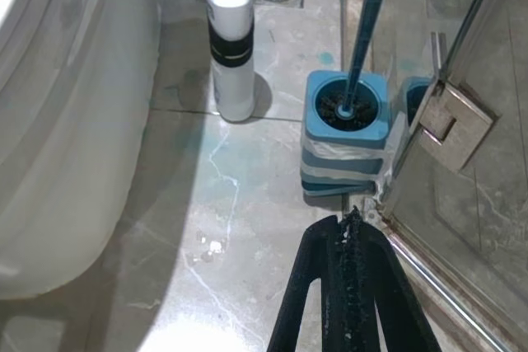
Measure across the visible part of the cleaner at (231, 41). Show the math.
Actual span ≈ 5.4 cm
Edge pixels: (210, 43), (253, 41)
Span in pixels = sqrt((253 - 210)^2 + (43 - 41)^2) = 43 px
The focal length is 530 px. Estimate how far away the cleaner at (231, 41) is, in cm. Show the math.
Depth = focal length * actual span / span in pixels = 530 * 5.4 / 43 = 66.6 cm
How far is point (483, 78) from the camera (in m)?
0.439
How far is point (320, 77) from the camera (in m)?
0.658
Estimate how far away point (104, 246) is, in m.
0.747
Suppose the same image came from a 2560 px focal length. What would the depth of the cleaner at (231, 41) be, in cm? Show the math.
Depth = focal length * actual span / span in pixels = 2560 * 5.4 / 43 = 321.5 cm
